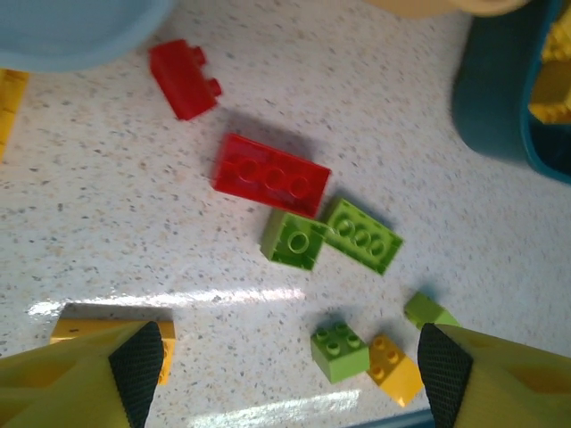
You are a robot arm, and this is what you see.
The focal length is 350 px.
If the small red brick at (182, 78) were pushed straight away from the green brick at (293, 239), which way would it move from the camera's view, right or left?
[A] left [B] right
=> A
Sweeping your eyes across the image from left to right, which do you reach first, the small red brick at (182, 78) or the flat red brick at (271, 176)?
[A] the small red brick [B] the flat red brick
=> A
